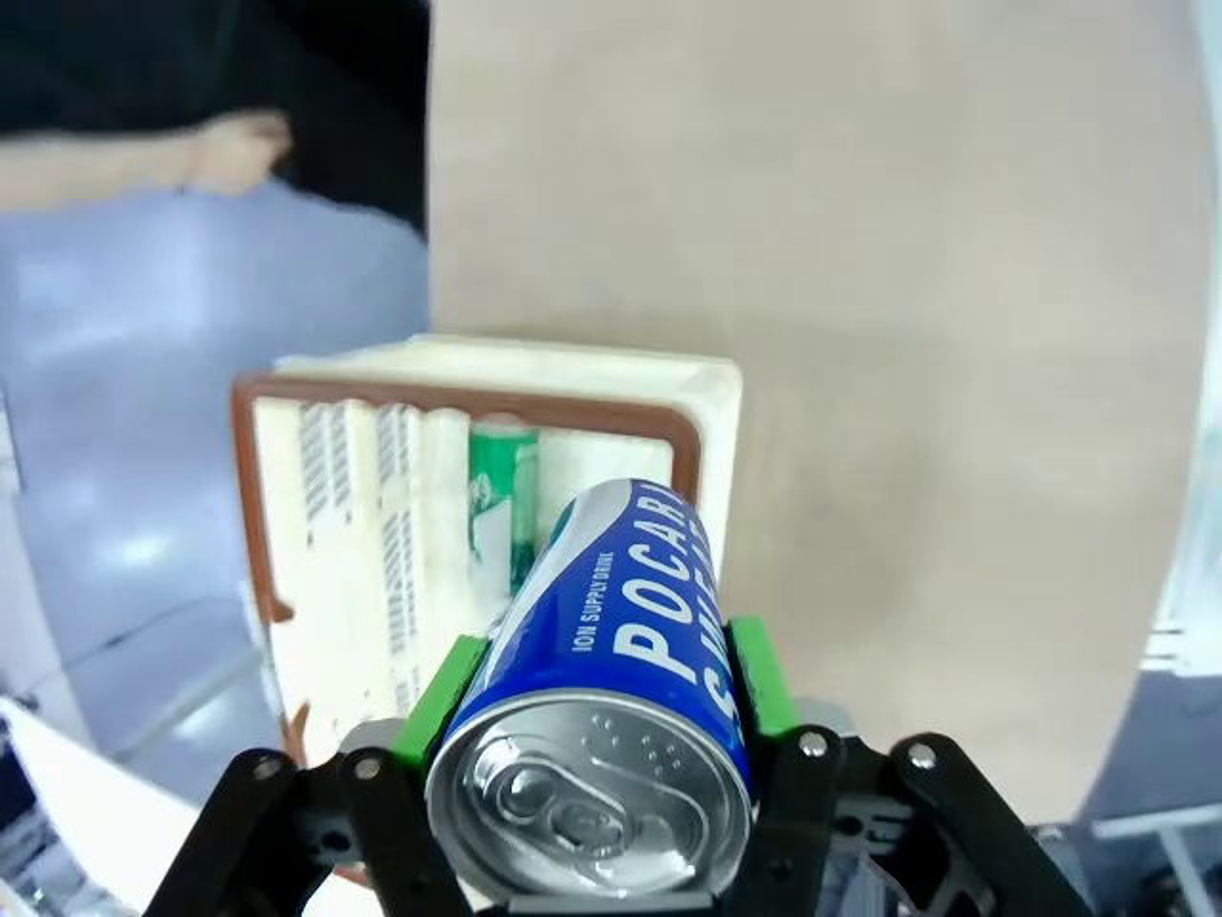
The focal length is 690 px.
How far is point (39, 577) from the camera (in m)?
2.29
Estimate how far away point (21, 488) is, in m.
2.18
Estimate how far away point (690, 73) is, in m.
0.42
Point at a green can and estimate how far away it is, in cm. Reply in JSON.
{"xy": [503, 472], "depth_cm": 48.1}
